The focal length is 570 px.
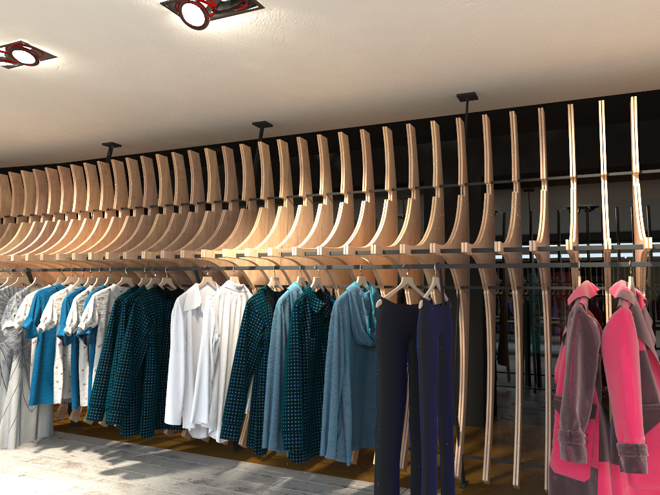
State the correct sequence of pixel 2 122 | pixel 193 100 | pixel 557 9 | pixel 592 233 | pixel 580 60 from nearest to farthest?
1. pixel 557 9
2. pixel 580 60
3. pixel 193 100
4. pixel 2 122
5. pixel 592 233

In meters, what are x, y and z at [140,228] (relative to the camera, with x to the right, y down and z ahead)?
(-1.73, -0.08, 5.22)

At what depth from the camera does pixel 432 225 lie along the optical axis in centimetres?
397

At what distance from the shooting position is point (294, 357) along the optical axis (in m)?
3.38

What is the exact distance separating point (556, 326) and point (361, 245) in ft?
8.90

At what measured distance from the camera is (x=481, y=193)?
5855 millimetres

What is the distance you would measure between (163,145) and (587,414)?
15.5ft

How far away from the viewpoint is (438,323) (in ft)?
11.0

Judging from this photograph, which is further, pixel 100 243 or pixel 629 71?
pixel 100 243

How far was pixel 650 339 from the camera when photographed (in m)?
2.82

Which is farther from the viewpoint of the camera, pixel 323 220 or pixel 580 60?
pixel 323 220

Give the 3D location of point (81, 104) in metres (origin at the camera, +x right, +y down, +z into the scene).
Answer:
(-2.04, -1.09, 4.70)

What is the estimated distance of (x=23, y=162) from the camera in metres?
6.82

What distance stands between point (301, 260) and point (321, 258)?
186 mm

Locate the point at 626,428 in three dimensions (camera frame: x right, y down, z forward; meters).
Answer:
(1.34, 0.86, 2.58)

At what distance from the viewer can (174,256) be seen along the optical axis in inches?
168

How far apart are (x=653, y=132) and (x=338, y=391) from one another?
394 centimetres

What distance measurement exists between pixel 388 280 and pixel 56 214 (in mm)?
3722

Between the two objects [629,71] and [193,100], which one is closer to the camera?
[629,71]

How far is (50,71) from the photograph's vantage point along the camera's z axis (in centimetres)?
402

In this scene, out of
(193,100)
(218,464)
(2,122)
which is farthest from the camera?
(2,122)

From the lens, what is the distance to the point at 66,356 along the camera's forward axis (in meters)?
4.51

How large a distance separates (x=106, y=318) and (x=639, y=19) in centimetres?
398
